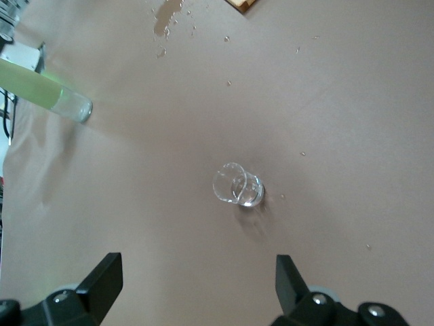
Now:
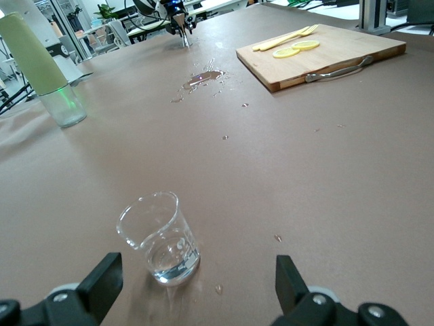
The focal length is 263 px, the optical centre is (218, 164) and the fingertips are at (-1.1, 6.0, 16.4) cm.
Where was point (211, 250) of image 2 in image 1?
[266, 176]
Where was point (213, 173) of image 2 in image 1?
[238, 121]
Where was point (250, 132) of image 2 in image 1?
[246, 70]
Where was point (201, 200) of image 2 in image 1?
[241, 146]
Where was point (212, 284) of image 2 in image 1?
[277, 195]
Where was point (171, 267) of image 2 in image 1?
[253, 198]
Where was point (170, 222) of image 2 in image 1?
[245, 180]
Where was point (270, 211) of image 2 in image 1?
[290, 137]
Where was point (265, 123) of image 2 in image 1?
[254, 55]
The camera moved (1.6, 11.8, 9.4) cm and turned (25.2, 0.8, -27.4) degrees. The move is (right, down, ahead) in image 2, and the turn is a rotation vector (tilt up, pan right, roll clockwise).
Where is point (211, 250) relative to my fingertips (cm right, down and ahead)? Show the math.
Match in image 1: (266, 176)
Lens distortion: small
Corrected for the turn = (266, 176) rotated by (-25.2, -0.8, 27.4) degrees = (226, 322)
Shift in y = 322 − 250 = 72 px
Pixels from centre = 322 − 164 = 158 px
Depth = (focal length × move down − pixels from centre × move ahead) ÷ shift = (263 × 11.8 − 158 × 9.4) ÷ 72 = (3103.4 − 1485.2) ÷ 72 = 1618.2 ÷ 72 = 22.5 cm
Right of the camera = (x − centre x) × depth ÷ focal length = (211 − 218) × 22.5 ÷ 263 = -0.6 cm
Down from the camera = (y − centre y) × depth ÷ focal length = (250 − 164) × 22.5 ÷ 263 = 7.4 cm
Offset = (right, down, depth) − fingertips = (-0.6, 7.4, 22.5) − (-1.1, 6.0, 16.4) = (0.5, 1.4, 6.1) cm
If I closed now, would that point be between the fingertips? no
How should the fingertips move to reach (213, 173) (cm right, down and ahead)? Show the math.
Match in image 1: (238, 121)
Lens distortion: small
Corrected for the turn = (238, 121) rotated by (-25.2, -0.8, 27.4) degrees = (225, 248)
Shift in y = 248 − 173 = 75 px
Pixels from centre = 248 − 164 = 84 px
Depth = (focal length × move down − pixels from centre × move ahead) ÷ shift = (263 × 11.8 − 84 × 9.4) ÷ 75 = (3103.4 − 789.6) ÷ 75 = 2313.8 ÷ 75 = 30.9 cm
Right of the camera = (x − centre x) × depth ÷ focal length = (213 − 218) × 30.9 ÷ 263 = -0.6 cm
Down from the camera = (y − centre y) × depth ÷ focal length = (173 − 164) × 30.9 ÷ 263 = 1.1 cm
Offset = (right, down, depth) − fingertips = (-0.6, 1.1, 30.9) − (-1.1, 6.0, 16.4) = (0.5, -4.9, 14.5) cm
If I closed now, would that point be between the fingertips? no
